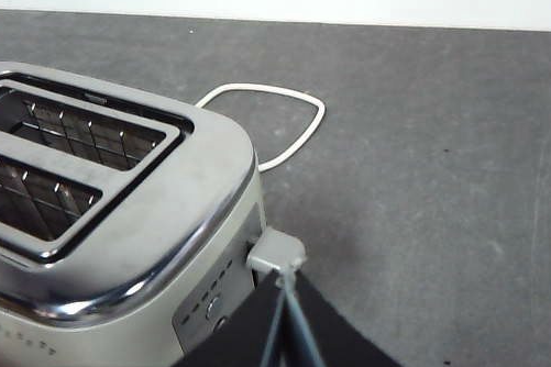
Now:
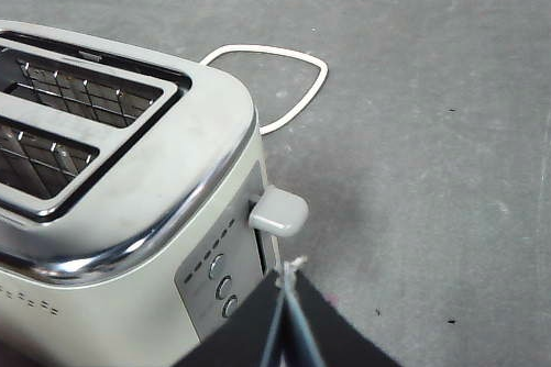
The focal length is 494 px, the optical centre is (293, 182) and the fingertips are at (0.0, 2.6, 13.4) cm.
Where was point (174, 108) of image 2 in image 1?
[176, 151]
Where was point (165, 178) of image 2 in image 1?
[166, 221]
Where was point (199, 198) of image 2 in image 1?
[199, 240]
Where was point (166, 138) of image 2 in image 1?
[168, 182]
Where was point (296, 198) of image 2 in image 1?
[292, 239]
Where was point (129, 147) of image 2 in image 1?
[131, 190]
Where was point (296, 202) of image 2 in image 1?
[293, 243]
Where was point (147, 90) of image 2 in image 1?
[150, 133]
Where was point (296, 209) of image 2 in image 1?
[293, 249]
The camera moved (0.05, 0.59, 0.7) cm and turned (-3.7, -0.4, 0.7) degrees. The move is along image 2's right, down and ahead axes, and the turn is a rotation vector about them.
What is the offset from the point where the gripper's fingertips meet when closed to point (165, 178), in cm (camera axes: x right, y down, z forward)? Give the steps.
Match in image 1: (166, 221)
Lens distortion: small
With the camera's turn undone = (166, 221) rotated by (3.7, 0.4, -0.7) degrees = (170, 190)
Shift in y = 190 - 178 = 12 px
Pixels from centre = 190 - 182 = 8 px
Depth = (focal length * move down - pixels from centre * move ahead) / shift = (494 * 0.59 - 8 * 0.7) / 12 = (291.46 - 5.6) / 12 = 285.86 / 12 = 23.8 cm
Right of the camera = (x - centre x) * depth / focal length = (165 - 293) * 23.8 / 494 = -6.2 cm
Down from the camera = (y - centre y) * depth / focal length = (178 - 182) * 23.8 / 494 = -0.2 cm
Offset = (right, down, depth) - fingertips = (-6.2, -0.2, 23.8) - (0.0, 2.6, 13.4) = (-6.2, -2.8, 10.4) cm
Between the fingers? no
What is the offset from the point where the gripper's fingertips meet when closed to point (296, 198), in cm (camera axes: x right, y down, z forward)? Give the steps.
Match in image 1: (292, 239)
Lens distortion: small
With the camera's turn undone = (292, 239) rotated by (3.7, 0.4, -0.7) degrees = (296, 207)
Shift in y = 207 - 198 = 9 px, too small to triangulate
Depth ≈ 28.5 cm
Right of the camera = (x - centre x) * depth / focal length = (296 - 293) * 28.5 / 494 = 0.2 cm
Down from the camera = (y - centre y) * depth / focal length = (198 - 182) * 28.5 / 494 = 0.9 cm
Offset = (right, down, depth) - fingertips = (0.2, 0.9, 28.5) - (0.0, 2.6, 13.4) = (0.2, -1.7, 15.1) cm
Between the fingers? no
